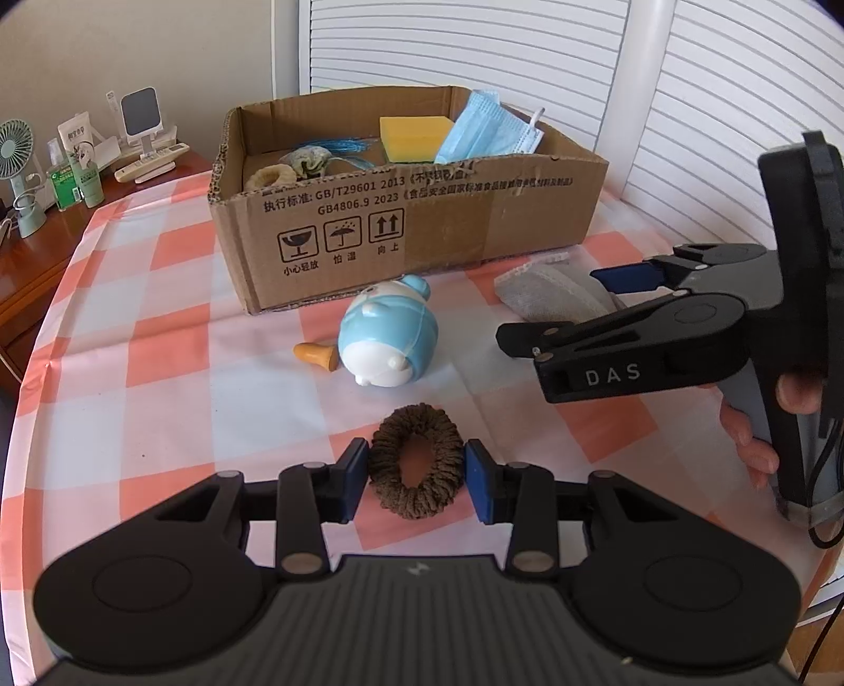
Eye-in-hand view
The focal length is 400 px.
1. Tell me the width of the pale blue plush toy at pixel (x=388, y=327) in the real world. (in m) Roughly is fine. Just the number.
0.04
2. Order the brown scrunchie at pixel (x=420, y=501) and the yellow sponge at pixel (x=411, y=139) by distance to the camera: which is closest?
brown scrunchie
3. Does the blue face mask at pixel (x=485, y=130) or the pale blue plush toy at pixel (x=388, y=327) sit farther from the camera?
blue face mask
